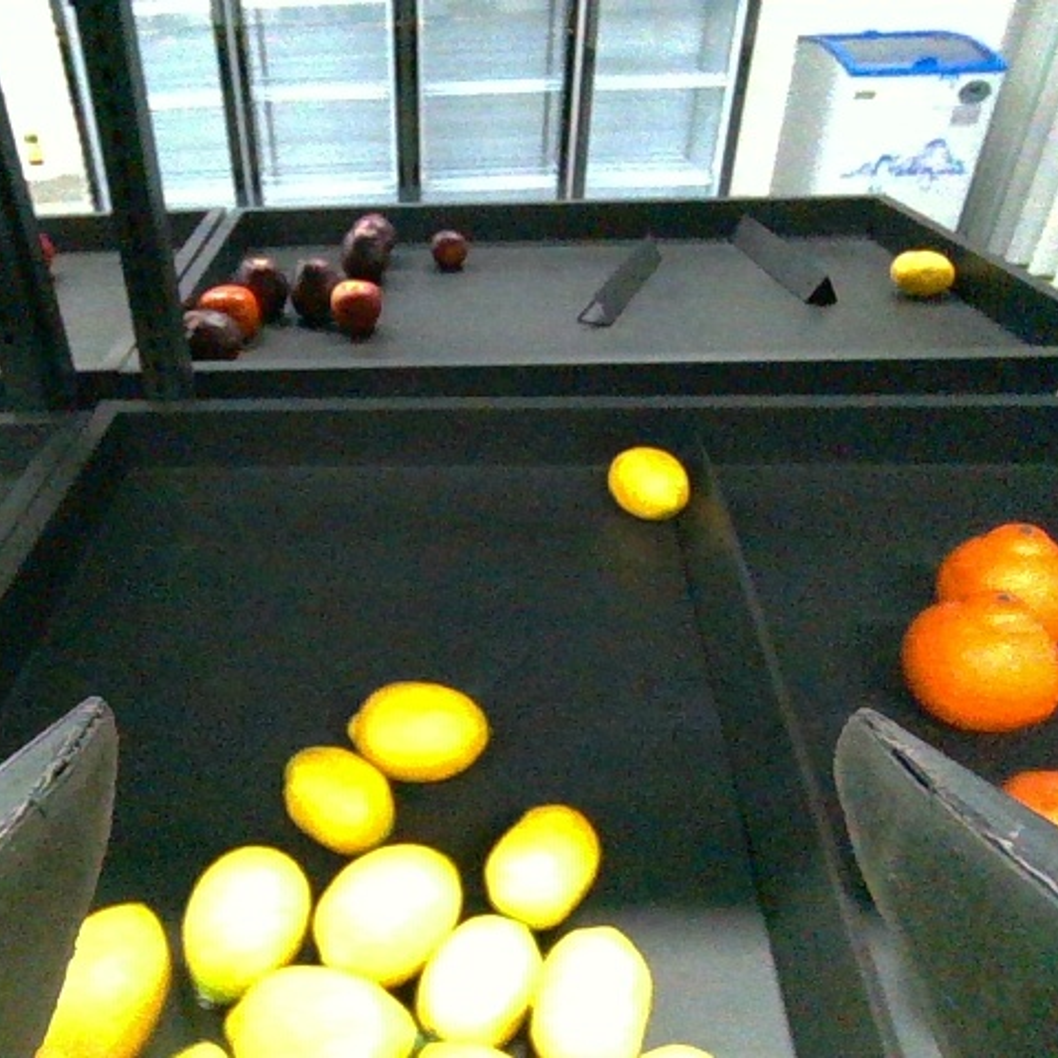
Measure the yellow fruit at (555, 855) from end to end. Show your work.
Physical span ≈ 7.7 cm
Opposite edges: (499, 911), (588, 823)
Span in pixels = √((588 - 499)² + (911 - 823)²) = 125 px
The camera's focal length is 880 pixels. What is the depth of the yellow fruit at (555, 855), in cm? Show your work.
Distance = focal length · physical span / span in pixels = 880 · 7.7 / 125 = 54.2 cm
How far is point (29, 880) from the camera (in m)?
0.079
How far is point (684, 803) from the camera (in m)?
0.590
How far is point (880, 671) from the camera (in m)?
0.674
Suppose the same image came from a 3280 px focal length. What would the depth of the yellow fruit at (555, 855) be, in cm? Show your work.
Distance = focal length · physical span / span in pixels = 3280 · 7.7 / 125 = 202.0 cm
